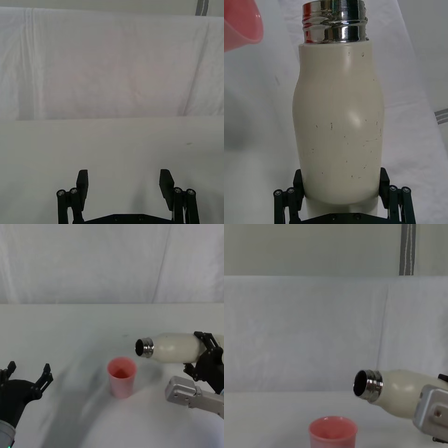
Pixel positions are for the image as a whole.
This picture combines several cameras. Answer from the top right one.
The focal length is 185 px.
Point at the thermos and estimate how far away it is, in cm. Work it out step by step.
Position in the image: (339, 126)
Opposite edges: (292, 103), (383, 103)
Span in the image = 383 - 292 = 91 px
Physical span: about 6.0 cm
Distance from the camera = focal length * physical span / span in the image = 185 * 6.0 / 91 = 12.2 cm
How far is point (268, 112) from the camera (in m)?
0.282
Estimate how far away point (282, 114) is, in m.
0.322
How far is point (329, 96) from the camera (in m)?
0.107
